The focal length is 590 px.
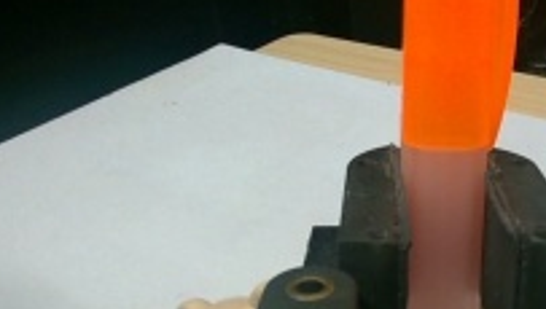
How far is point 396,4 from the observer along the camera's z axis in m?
1.44

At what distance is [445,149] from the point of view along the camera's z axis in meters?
0.08

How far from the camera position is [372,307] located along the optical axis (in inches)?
2.97

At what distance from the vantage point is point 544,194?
0.08 meters

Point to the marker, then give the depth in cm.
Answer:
[458, 14], 7.8 cm

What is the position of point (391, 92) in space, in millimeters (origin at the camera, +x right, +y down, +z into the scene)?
(88, -46, 425)

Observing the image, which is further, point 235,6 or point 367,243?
point 235,6

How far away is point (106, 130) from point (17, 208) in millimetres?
93

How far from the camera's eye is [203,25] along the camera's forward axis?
1337mm

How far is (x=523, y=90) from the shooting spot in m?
0.42

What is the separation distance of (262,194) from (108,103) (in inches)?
8.21

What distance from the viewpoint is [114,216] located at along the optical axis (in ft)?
1.16

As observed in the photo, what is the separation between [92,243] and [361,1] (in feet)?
4.21

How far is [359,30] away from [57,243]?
1.31 meters

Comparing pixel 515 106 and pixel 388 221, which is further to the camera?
pixel 515 106

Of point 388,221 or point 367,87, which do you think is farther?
point 367,87

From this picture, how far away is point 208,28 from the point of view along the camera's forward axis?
4.446 feet

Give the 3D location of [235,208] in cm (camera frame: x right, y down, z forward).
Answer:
(-1.9, 3.0, 33.5)
